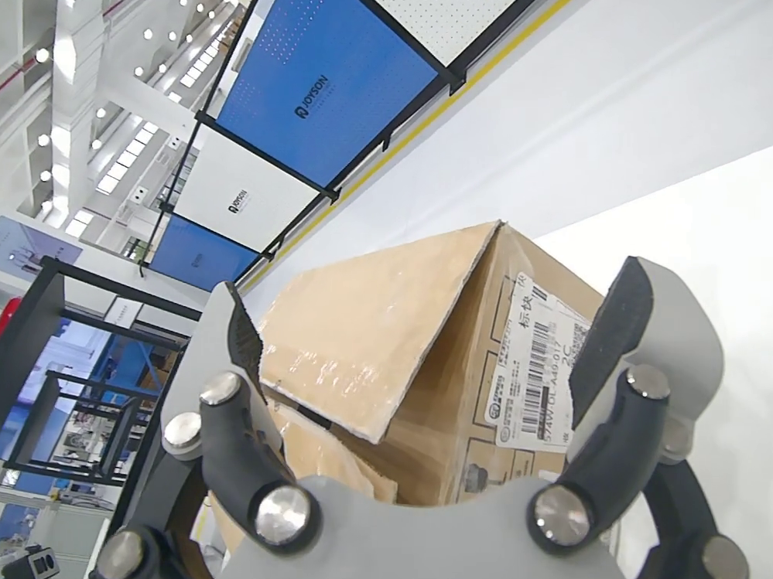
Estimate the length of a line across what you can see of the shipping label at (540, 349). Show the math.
True size ≈ 8.0 cm
Edges: (522, 449), (551, 294)
Size in the image = √((551 − 522)² + (449 − 294)²) = 158 px
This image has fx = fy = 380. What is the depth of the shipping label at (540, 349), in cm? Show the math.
Distance = focal length × true size / size in the image = 380 × 8.0 / 158 = 19.2 cm
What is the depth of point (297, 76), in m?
2.25
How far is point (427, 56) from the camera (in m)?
2.11
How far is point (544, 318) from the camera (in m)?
0.20
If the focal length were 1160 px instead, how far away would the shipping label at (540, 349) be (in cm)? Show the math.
Distance = focal length × true size / size in the image = 1160 × 8.0 / 158 = 58.7 cm
